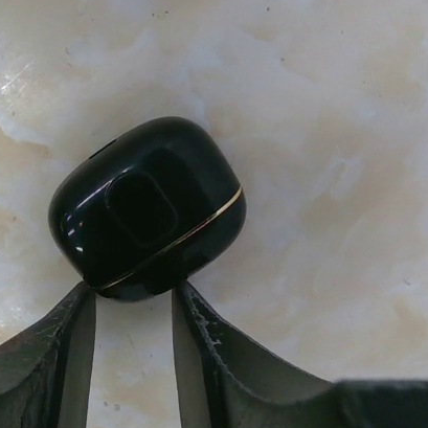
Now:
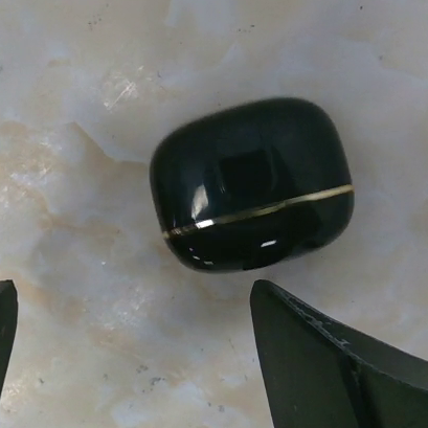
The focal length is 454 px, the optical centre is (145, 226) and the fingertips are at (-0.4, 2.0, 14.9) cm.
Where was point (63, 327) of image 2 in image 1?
out of view
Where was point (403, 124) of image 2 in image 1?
[299, 125]
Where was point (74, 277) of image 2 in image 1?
out of view
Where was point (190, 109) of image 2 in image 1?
[99, 91]
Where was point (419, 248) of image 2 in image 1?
[306, 244]
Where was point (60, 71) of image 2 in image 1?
out of view
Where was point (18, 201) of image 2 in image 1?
out of view
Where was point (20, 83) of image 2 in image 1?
out of view
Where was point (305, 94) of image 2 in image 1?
[212, 88]
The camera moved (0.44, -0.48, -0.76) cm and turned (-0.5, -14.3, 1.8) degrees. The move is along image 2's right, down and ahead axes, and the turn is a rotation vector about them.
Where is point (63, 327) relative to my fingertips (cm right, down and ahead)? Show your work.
Match in image 1: out of view, so can't triangulate
Depth ≈ 16.9 cm
Right of the camera = (x - centre x) × depth / focal length = (63 - 145) × 16.9 / 454 = -3.1 cm
Down from the camera = (y - centre y) × depth / focal length = (327 - 226) × 16.9 / 454 = 3.8 cm
Offset = (right, down, depth) - fingertips = (-3.1, 3.8, 16.9) - (-0.4, 2.0, 14.9) = (-2.7, 1.8, 2.0) cm
Between the fingers? no
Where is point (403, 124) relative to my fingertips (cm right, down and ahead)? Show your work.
Match in image 1: (299, 125)
Lens distortion: small
With the camera's turn undone = (299, 125) rotated by (0.5, 14.3, -1.8) degrees = (437, 100)
Disparity in x = 437 - 403 = 34 px
Pixels from centre = 437 - 145 = 292 px
Depth = (focal length × move right - pixels from centre × move ahead) / disparity = (454 × 0.44 - 292 × (-0.76)) / 34 = (199.76 - (-221.92)) / 34 = 421.68 / 34 = 12.4 cm
Right of the camera = (x - centre x) × depth / focal length = (403 - 145) × 12.4 / 454 = 7.0 cm
Down from the camera = (y - centre y) × depth / focal length = (124 - 226) × 12.4 / 454 = -2.8 cm
Offset = (right, down, depth) - fingertips = (7.0, -2.8, 12.4) - (-0.4, 2.0, 14.9) = (7.4, -4.8, -2.5) cm
Between the fingers? no
